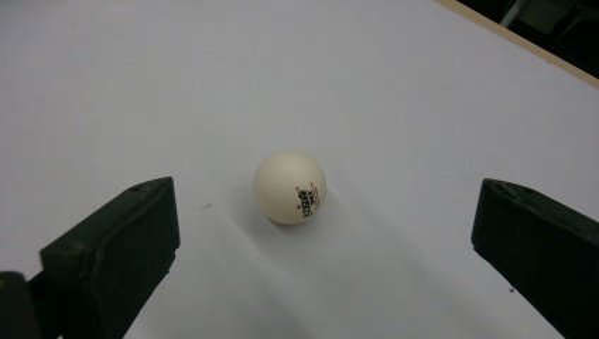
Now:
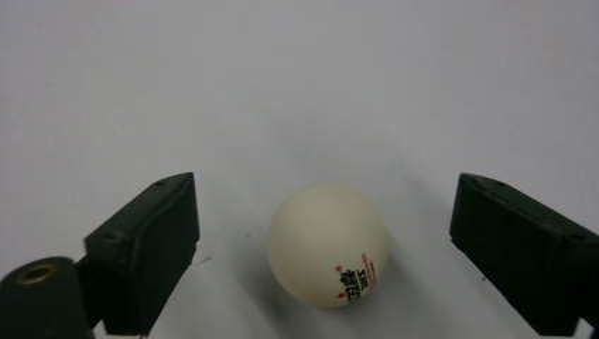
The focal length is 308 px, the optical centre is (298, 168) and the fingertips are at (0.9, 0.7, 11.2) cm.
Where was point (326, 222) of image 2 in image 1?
[289, 166]
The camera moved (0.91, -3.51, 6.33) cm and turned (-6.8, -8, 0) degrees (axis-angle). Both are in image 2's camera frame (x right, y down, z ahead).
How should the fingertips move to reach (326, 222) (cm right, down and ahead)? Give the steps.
Same point in image 1: (289, 166)
Lens distortion: small
Without the rotation = (289, 166) rotated by (6.8, 8, 0) degrees = (332, 129)
Parallax in y = 129 - 222 = -93 px
Pixels from centre = 129 - 168 = -39 px
Depth = (focal length × move down - pixels from centre × move ahead) / parallax = (308 × (-3.51) - (-39) × 6.33) / (-93) = (-1081.08 - (-246.87)) / (-93) = -834.21 / (-93) = 9.0 cm
Right of the camera = (x - centre x) × depth / focal length = (326 - 298) × 9.0 / 308 = 0.8 cm
Down from the camera = (y - centre y) × depth / focal length = (222 - 168) × 9.0 / 308 = 1.6 cm
From the fingertips = (right, down, depth) - fingertips = (0.8, 1.6, 9.0) - (0.9, 0.7, 11.2) = (-0.1, 0.9, -2.2) cm
Between the fingers? yes
